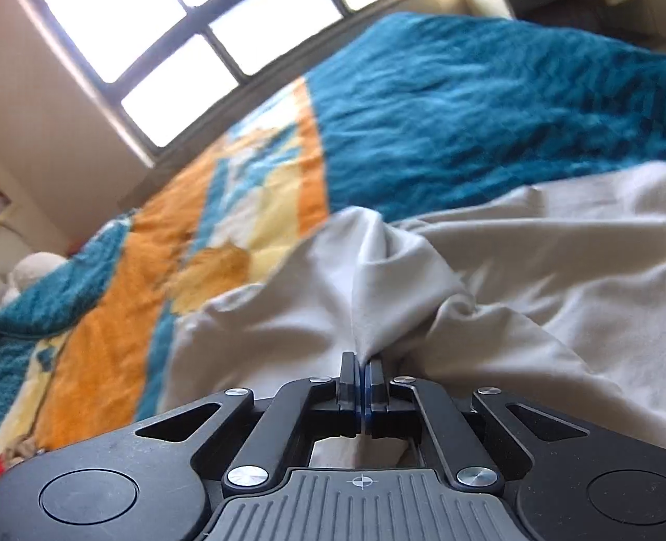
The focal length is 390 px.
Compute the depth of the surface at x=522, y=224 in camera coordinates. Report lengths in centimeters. approx. 20.6 centimeters
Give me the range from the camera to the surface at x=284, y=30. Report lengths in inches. approx. 65.7 inches
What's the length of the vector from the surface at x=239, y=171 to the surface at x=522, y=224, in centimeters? approx. 71.4 centimeters
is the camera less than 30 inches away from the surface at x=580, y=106 yes
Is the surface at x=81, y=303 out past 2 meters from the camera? no
